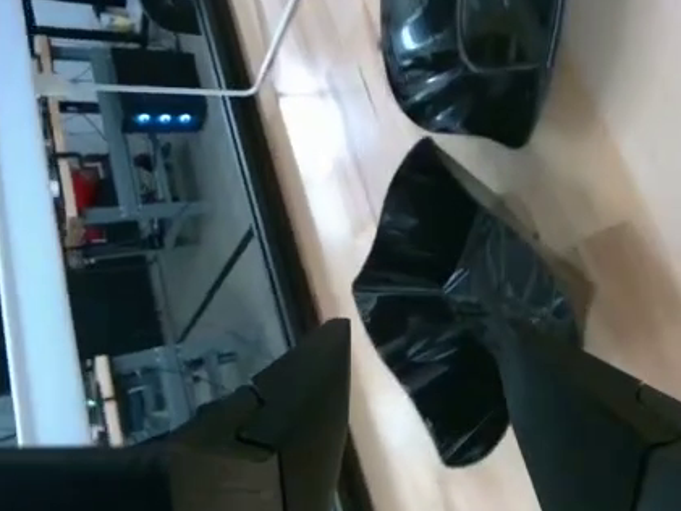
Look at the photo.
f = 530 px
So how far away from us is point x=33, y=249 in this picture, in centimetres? 16.0cm.
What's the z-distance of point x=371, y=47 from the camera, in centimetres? 24.8cm.
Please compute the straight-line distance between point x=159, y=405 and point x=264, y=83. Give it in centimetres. 270.8cm.
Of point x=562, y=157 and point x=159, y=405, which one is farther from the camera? Point x=159, y=405.
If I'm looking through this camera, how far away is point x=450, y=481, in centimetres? 23.9cm.
